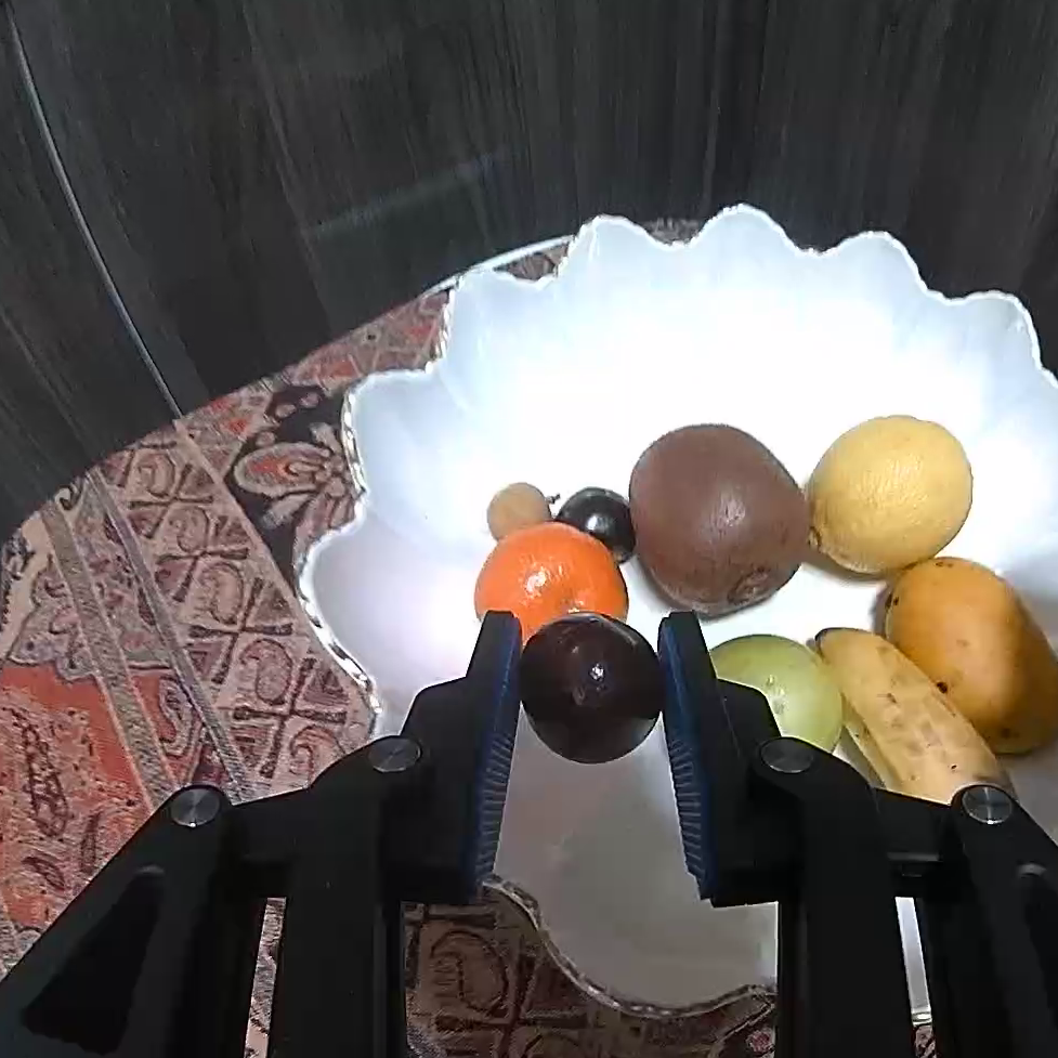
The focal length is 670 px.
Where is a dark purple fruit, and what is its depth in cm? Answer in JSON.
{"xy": [587, 671], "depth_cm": 10.6}
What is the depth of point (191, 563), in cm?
23.5
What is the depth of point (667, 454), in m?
0.205
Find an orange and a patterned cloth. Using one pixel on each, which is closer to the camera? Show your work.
Orange: at (545, 574), depth ≈ 18.7 cm
Patterned cloth: at (136, 652), depth ≈ 20.8 cm
Compare the depths: 18.7 < 20.8
Closer to the camera: orange
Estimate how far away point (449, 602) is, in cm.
19.9
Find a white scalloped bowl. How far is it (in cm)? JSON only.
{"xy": [557, 378], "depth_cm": 25.2}
